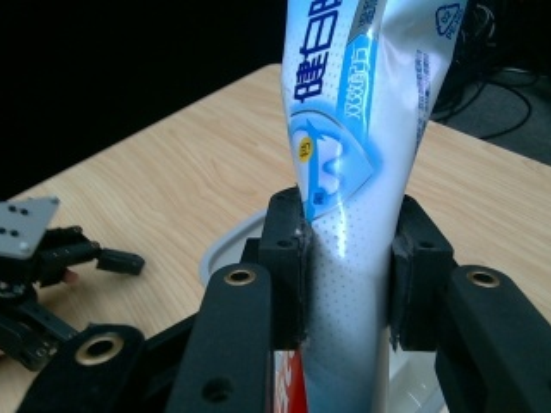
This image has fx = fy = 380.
* **depth to the tube at 359,129:** 79 mm
* **camera depth of point 312,238:** 84 mm
* **depth of point 47,357:** 277 mm
* **point 138,93 camera range:** 726 mm
* **farther of point 181,135 and point 383,269:** point 181,135
* **point 178,147 camera depth:** 521 mm
